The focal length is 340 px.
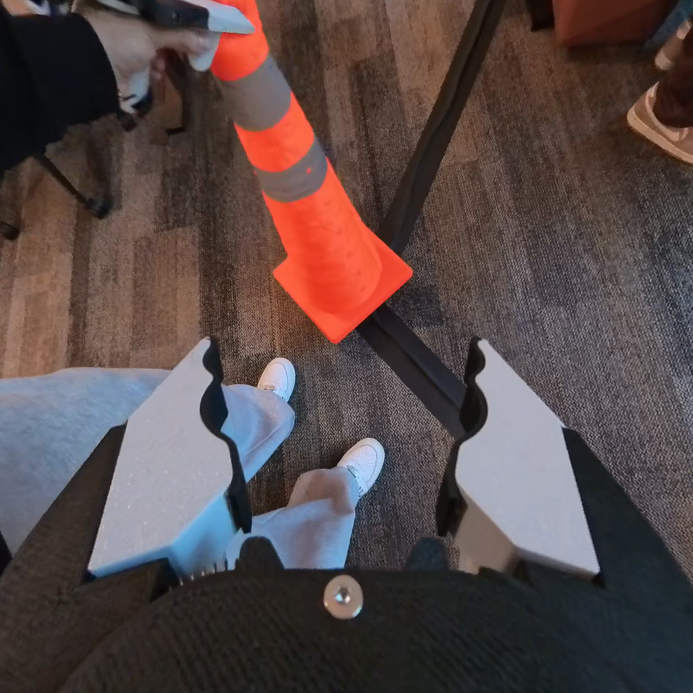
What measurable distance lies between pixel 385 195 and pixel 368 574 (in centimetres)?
116.5

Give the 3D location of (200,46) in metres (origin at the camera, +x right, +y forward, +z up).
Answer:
(-0.150, 0.359, 0.303)

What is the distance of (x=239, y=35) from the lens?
394mm

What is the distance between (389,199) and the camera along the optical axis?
42.79 inches

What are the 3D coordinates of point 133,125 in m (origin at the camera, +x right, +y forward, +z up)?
(-0.825, 1.338, 0.845)

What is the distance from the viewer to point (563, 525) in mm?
62

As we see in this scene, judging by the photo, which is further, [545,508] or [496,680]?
[545,508]

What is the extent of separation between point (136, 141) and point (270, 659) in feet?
5.691

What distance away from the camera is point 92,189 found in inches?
51.69

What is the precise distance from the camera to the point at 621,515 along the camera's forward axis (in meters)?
0.064

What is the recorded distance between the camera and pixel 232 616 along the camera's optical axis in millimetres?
45

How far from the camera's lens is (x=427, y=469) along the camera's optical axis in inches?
34.03

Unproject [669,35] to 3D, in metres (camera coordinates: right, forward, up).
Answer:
(0.958, 1.062, 0.915)

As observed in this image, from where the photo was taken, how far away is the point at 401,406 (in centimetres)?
91.7

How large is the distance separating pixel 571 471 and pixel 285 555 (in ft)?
1.832

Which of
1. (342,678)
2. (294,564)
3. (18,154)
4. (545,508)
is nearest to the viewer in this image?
(342,678)

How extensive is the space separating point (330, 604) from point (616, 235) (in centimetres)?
120.2

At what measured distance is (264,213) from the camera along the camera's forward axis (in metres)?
1.154

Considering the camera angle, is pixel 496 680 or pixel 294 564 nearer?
pixel 496 680

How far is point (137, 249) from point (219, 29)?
3.439ft

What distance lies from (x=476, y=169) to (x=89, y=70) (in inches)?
40.19

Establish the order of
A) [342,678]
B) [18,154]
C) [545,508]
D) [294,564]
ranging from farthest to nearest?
[294,564], [18,154], [545,508], [342,678]
